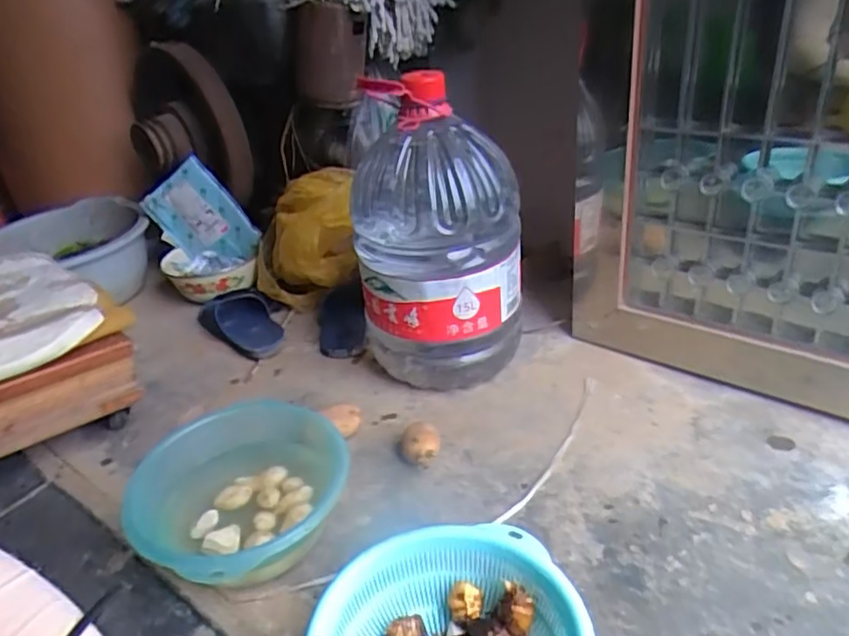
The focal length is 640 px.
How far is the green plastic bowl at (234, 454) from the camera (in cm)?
73.3
